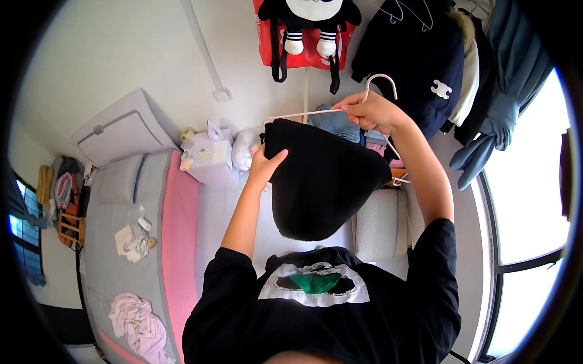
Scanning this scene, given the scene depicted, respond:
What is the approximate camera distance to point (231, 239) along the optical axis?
0.39m

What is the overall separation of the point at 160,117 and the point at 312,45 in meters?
1.20

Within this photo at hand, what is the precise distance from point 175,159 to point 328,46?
131.2cm

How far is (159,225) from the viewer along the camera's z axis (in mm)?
1035

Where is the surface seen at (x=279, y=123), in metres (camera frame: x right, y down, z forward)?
(-0.027, -0.119, 0.412)

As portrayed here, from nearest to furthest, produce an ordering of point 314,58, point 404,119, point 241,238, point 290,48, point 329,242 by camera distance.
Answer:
point 404,119, point 241,238, point 290,48, point 314,58, point 329,242

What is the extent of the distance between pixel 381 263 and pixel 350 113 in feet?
4.44

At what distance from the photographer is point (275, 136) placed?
40.9 cm

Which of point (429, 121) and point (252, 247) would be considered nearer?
point (252, 247)

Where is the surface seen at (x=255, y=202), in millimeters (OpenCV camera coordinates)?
(-82, 62, 415)

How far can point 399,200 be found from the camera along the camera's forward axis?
1.31 m

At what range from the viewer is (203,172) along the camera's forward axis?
1.35 meters

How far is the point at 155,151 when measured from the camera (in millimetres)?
1276

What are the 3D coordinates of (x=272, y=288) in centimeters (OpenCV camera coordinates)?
(-2.9, 17.4, 24.6)

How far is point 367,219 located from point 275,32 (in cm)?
130.6

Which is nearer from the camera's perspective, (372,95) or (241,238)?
(372,95)

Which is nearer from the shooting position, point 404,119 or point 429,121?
point 404,119

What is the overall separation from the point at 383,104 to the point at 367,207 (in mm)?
1194

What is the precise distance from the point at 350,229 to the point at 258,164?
1231 mm

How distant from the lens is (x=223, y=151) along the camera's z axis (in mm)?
1291

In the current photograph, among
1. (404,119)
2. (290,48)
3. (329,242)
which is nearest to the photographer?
(404,119)

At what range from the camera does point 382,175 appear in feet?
1.32

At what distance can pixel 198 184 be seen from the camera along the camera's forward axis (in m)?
1.50
